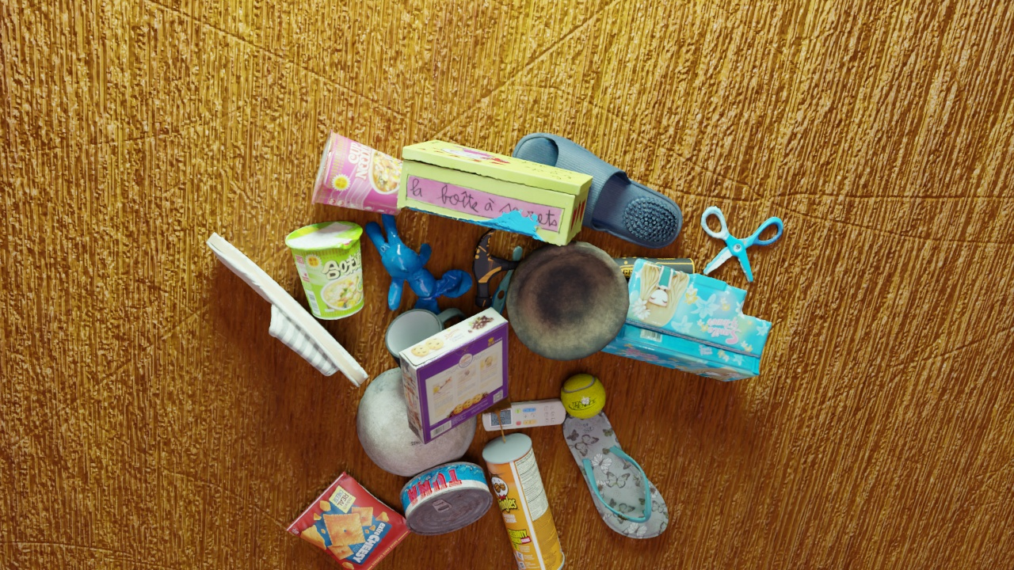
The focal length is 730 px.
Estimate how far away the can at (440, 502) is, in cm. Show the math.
Edges: (404, 513), (487, 483)
Actual size: about 12.9 cm
Apparent size = sqrt((487 - 404)^2 + (513 - 483)^2) = 88 px
Distance = focal length * actual size / apparent size = 730 * 12.9 / 88 = 107.0 cm
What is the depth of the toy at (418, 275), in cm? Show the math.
Edges: (365, 225), (459, 296)
Actual size: about 16.0 cm
Apparent size = sqrt((459 - 365)^2 + (296 - 225)^2) = 118 px
Distance = focal length * actual size / apparent size = 730 * 16.0 / 118 = 99.0 cm
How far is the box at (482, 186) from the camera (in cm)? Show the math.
Edges: (402, 169), (584, 212)
Actual size: about 23.3 cm
Apparent size = sqrt((584 - 402)^2 + (212 - 169)^2) = 187 px
Distance = focal length * actual size / apparent size = 730 * 23.3 / 187 = 91.0 cm
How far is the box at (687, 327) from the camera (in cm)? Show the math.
Edges: (628, 290), (771, 327)
Actual size: about 20.9 cm
Apparent size = sqrt((771 - 628)^2 + (327 - 290)^2) = 148 px
Distance = focal length * actual size / apparent size = 730 * 20.9 / 148 = 103.1 cm
